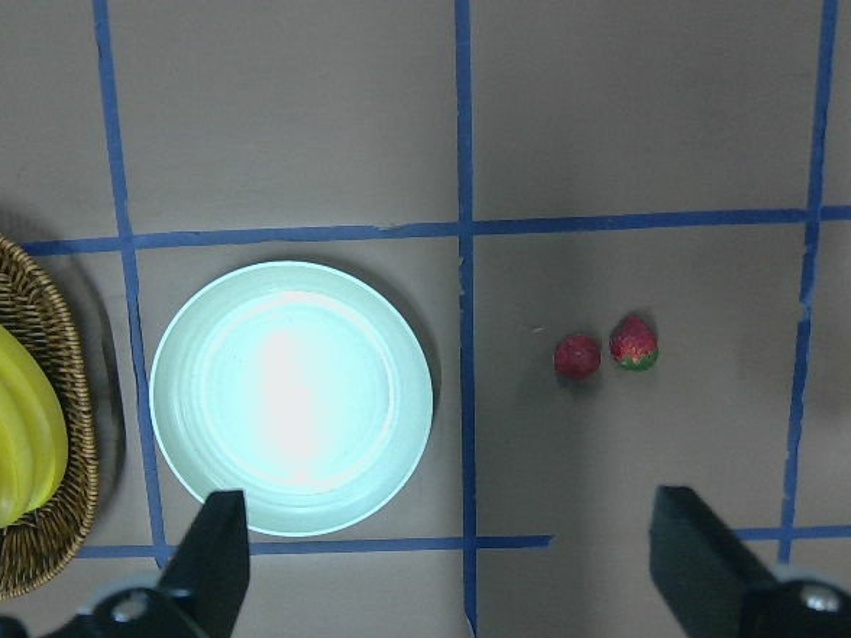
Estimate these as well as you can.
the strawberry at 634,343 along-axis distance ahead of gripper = 30 centimeters
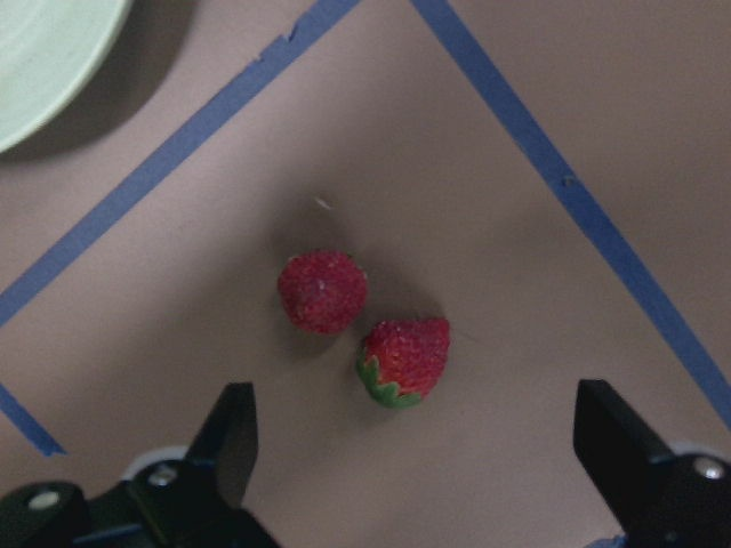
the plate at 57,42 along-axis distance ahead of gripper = 4 centimeters
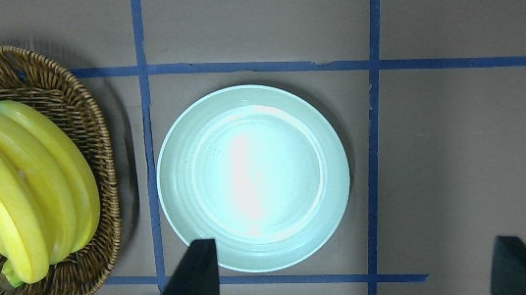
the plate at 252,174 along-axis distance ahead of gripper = 32 centimeters
